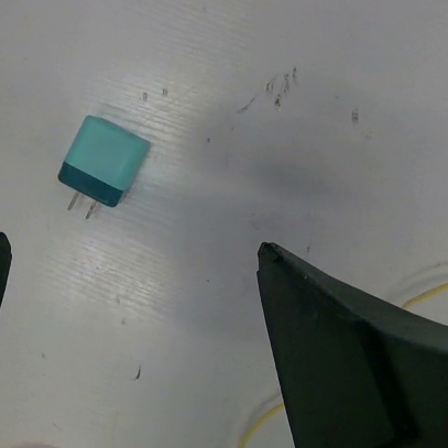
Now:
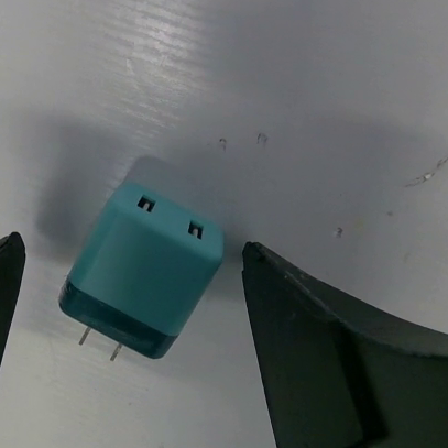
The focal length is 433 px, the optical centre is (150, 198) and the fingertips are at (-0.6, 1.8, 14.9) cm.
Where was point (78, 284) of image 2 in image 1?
[70, 162]
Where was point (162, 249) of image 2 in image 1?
[114, 139]
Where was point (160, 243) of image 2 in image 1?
[111, 136]
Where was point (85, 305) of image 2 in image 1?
[73, 173]
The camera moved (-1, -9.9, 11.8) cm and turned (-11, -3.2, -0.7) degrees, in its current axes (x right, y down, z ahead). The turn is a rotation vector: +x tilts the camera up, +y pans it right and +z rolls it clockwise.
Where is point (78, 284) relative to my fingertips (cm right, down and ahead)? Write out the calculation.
In image 1: (70, 162)
Lens distortion: small
With the camera's turn undone = (70, 162) rotated by (11, 3.2, 0.7) degrees = (93, 76)
Parallax in y = 76 - 284 = -208 px
Pixels from centre = 76 - 198 = -122 px
Depth = (focal length * move down - pixels from centre * move ahead) / parallax = (433 * (-9.9) - (-122) * 11.8) / (-208) = (-4286.7 - (-1439.6)) / (-208) = -2847.1 / (-208) = 13.7 cm
Right of the camera = (x - centre x) * depth / focal length = (78 - 150) * 13.7 / 433 = -2.3 cm
Down from the camera = (y - centre y) * depth / focal length = (284 - 198) * 13.7 / 433 = 2.7 cm
From the fingertips = (right, down, depth) - fingertips = (-2.3, 2.7, 13.7) - (-0.6, 1.8, 14.9) = (-1.7, 0.9, -1.2) cm
Between the fingers? yes
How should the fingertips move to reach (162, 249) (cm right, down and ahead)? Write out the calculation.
In image 1: (114, 139)
Lens distortion: small
With the camera's turn undone = (114, 139) rotated by (11, 3.2, 0.7) degrees = (139, 51)
Parallax in y = 51 - 249 = -198 px
Pixels from centre = 51 - 198 = -147 px
Depth = (focal length * move down - pixels from centre * move ahead) / parallax = (433 * (-9.9) - (-147) * 11.8) / (-198) = (-4286.7 - (-1734.6)) / (-198) = -2552.1 / (-198) = 12.9 cm
Right of the camera = (x - centre x) * depth / focal length = (162 - 150) * 12.9 / 433 = 0.4 cm
Down from the camera = (y - centre y) * depth / focal length = (249 - 198) * 12.9 / 433 = 1.5 cm
From the fingertips = (right, down, depth) - fingertips = (0.4, 1.5, 12.9) - (-0.6, 1.8, 14.9) = (1.0, -0.3, -2.0) cm
Between the fingers? maybe
